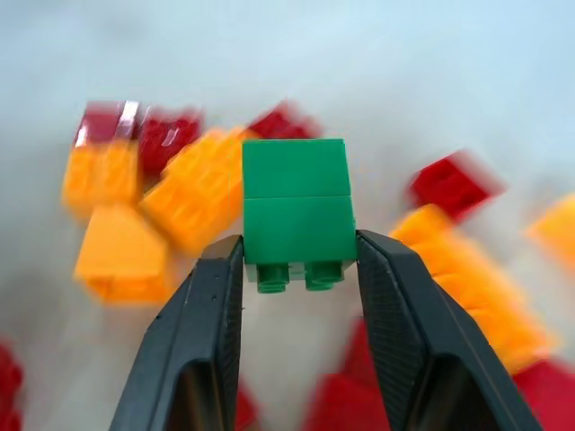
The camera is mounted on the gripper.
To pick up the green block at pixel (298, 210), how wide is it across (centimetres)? 3.1 cm
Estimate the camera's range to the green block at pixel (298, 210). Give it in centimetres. 9.9 cm
